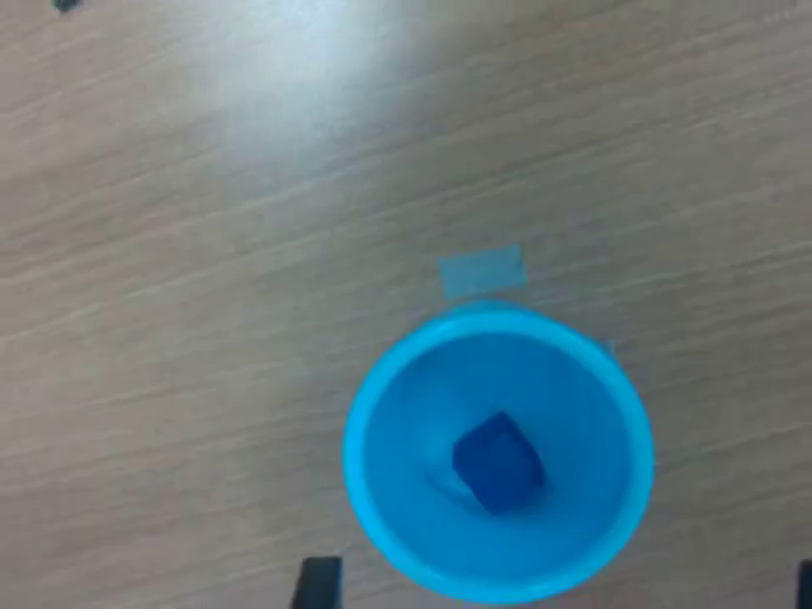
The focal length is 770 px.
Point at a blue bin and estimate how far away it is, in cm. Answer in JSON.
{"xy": [489, 360], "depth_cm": 31.3}
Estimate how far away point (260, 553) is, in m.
0.347
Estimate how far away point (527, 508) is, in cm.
30.4
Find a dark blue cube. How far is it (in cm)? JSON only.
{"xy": [497, 462], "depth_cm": 29.4}
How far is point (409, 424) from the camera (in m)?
0.312
